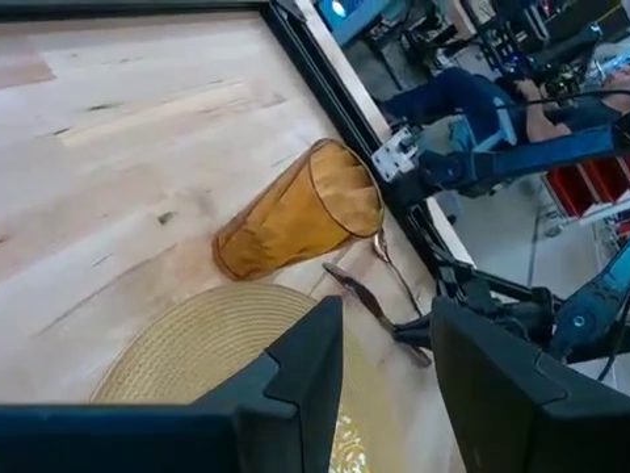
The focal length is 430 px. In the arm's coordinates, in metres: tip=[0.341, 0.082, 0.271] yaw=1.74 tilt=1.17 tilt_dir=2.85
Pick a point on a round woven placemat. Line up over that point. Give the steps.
Round woven placemat: at (209, 335)
Where the gripper would land: (40, 449)
Gap right in the picture ≈ 0.097 m
Gap up in the picture ≈ 0.105 m
Picture right, in the arm's axes = (cos(yaw), sin(yaw)) = (cos(1.74), sin(1.74)) = (-0.168, 0.986)
Picture up, in the arm's axes = (-sin(yaw), cos(yaw)) = (-0.986, -0.168)
Move = gap right × picture right + gap up × picture up = 0.097 × (-0.168, 0.986) + 0.105 × (-0.986, -0.168) = (-0.120, 0.078) m
Goal = tip + move = (0.341, 0.082) + (-0.120, 0.078) = (0.221, 0.160) m
Distance to move = √((-0.120)² + 0.078²) = 0.143 m
Lined up to begin with (within 0.02 m)? 0.143 ≥ 0.02, so no
